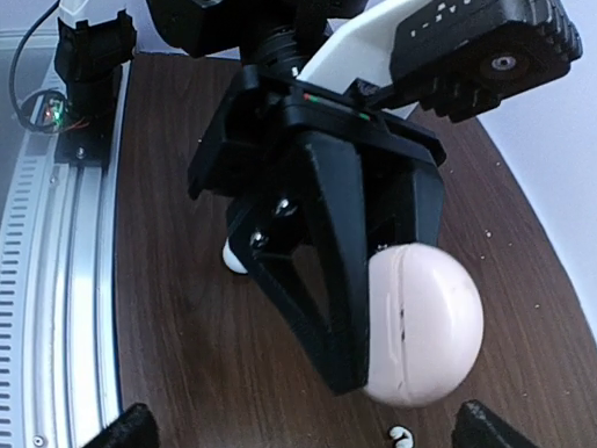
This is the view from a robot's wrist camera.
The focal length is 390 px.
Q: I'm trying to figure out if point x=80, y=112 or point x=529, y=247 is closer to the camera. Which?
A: It's point x=80, y=112.
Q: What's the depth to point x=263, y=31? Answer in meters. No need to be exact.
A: It's roughly 0.19 m from the lens.
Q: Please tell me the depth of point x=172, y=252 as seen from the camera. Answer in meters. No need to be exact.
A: I'd say 0.39 m.
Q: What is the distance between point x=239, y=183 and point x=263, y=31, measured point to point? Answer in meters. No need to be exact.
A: They're about 0.09 m apart.
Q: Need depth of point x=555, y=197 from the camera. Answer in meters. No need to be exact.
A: It's roughly 0.63 m from the lens.
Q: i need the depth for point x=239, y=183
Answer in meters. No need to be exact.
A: About 0.15 m from the camera.
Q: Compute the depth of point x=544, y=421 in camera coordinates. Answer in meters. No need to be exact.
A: 0.41 m, roughly.
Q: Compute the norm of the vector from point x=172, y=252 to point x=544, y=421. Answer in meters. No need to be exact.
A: Somewhere around 0.51 m.
